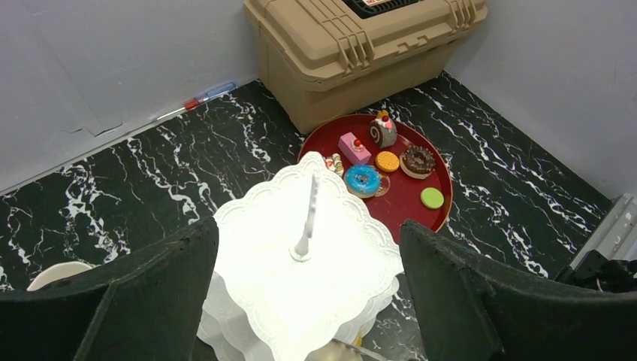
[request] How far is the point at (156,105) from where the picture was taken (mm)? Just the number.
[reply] 659
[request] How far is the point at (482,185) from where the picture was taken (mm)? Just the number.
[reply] 669
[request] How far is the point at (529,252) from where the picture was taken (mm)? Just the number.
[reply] 603
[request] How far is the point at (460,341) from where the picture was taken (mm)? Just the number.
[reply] 88
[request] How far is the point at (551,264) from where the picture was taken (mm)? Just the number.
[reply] 596
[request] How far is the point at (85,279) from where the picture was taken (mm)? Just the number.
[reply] 78
